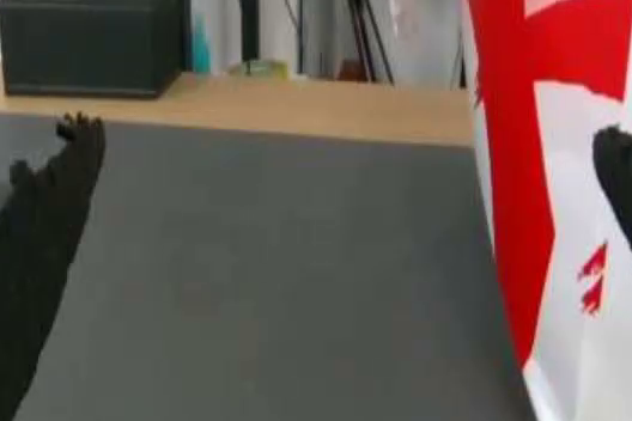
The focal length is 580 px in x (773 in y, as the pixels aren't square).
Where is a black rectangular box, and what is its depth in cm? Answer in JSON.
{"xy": [76, 41], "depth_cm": 72.8}
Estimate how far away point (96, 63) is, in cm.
73.3
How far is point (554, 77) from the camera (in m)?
0.225
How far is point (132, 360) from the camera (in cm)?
33.8
